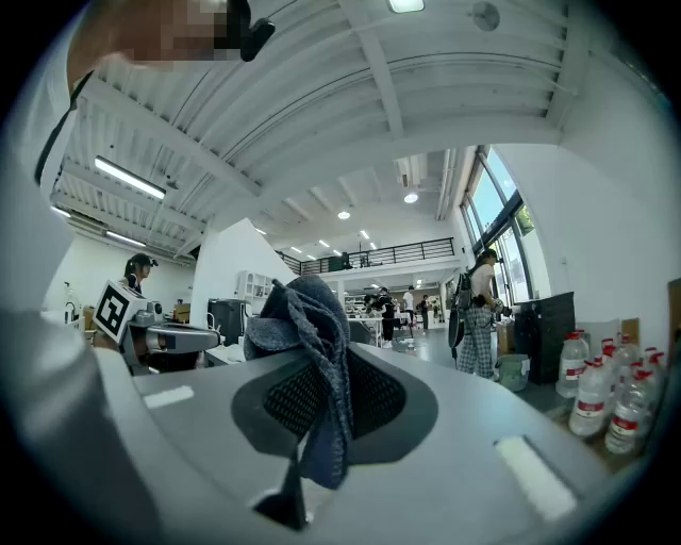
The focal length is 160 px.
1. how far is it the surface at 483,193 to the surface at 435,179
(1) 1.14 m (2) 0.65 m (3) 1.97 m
3
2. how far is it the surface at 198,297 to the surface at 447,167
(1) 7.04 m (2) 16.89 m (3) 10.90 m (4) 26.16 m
1
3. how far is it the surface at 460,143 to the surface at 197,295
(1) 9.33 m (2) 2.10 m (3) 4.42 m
3
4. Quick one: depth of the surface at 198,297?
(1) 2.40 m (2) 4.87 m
1
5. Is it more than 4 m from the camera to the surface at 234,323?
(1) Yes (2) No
2
